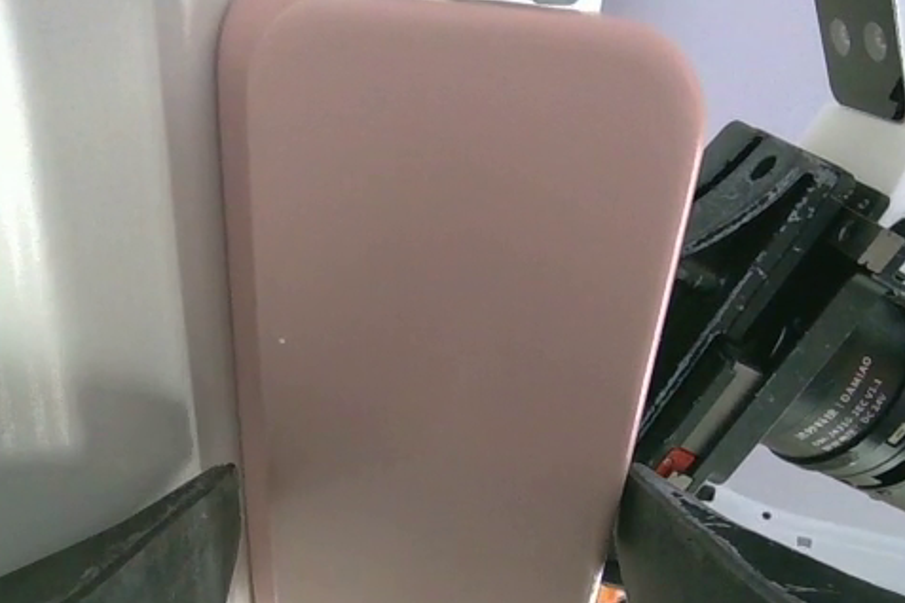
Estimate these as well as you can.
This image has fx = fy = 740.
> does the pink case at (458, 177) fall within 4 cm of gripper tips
nope
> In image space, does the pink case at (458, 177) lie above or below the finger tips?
above
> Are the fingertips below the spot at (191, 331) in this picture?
yep
